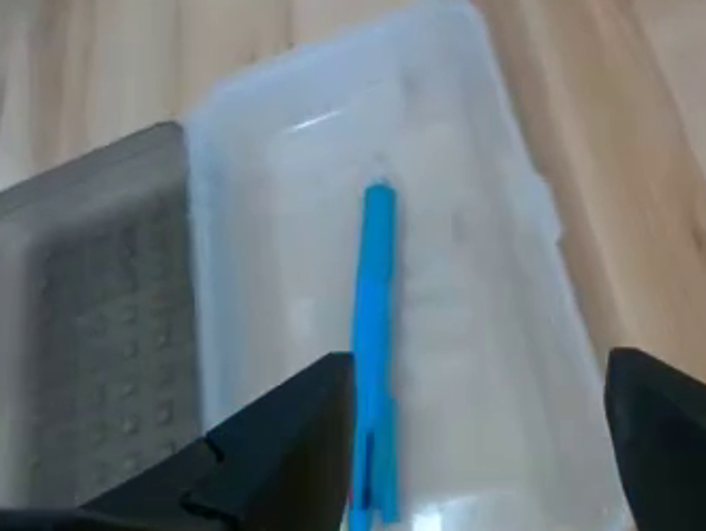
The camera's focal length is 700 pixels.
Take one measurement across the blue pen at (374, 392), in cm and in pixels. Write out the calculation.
Physical size ≈ 12.6 cm
Endpoints: (374, 183), (374, 508)
Size in pixels = 508 - 183 = 325 px
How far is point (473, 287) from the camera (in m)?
0.27
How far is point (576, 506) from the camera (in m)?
0.23
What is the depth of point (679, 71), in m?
0.27
